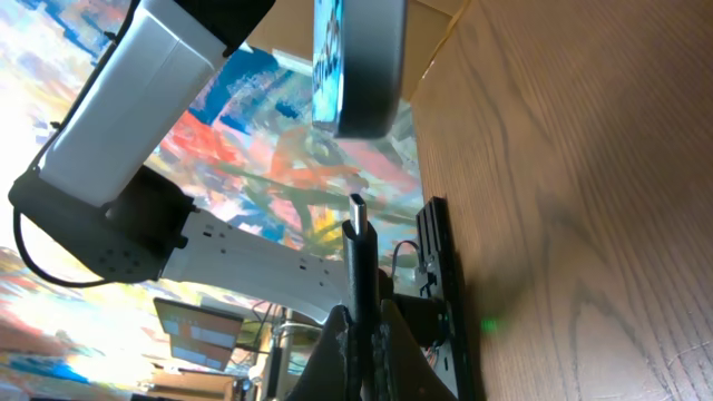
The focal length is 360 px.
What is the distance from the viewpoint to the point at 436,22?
2.378ft

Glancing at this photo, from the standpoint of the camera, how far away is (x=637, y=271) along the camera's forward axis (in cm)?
28.3

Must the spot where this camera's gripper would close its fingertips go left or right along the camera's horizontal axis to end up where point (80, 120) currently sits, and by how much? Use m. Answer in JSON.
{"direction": "left", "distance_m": 0.185}

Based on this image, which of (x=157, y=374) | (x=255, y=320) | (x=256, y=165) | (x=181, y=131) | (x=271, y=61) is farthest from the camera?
(x=157, y=374)

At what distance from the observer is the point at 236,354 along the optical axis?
2393 mm

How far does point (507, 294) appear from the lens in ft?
1.352

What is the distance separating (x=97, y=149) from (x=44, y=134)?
1.021 m

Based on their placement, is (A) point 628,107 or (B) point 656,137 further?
(A) point 628,107

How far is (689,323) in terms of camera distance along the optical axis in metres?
0.245

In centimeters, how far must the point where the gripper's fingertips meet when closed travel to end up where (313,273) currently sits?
34.3

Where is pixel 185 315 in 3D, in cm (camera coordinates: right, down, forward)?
(-70.0, 48.9, 150.2)

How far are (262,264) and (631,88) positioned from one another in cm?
39.8

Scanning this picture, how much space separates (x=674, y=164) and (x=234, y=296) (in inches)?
73.86

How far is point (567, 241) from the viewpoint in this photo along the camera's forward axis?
35.3 cm

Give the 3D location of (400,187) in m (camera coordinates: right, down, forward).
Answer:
(0.150, -0.035, 1.148)

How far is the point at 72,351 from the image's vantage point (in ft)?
8.898

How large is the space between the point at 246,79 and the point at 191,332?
1371 millimetres

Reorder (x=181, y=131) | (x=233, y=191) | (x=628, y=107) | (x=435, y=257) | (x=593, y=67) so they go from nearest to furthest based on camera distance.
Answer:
(x=628, y=107) < (x=593, y=67) < (x=435, y=257) < (x=181, y=131) < (x=233, y=191)

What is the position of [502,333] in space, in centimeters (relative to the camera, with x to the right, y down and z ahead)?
(16.8, 15.1, 40.4)

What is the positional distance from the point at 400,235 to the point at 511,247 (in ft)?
3.038

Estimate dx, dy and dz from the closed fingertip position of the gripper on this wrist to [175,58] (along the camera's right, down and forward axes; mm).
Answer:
(-109, -121, 125)

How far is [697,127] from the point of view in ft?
0.880

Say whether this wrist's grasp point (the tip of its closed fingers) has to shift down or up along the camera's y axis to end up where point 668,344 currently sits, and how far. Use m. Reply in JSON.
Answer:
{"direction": "down", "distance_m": 0.068}

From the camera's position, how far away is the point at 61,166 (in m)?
0.264

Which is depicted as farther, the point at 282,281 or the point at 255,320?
the point at 255,320

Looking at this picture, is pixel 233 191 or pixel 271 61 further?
pixel 233 191

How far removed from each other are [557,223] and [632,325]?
0.118m
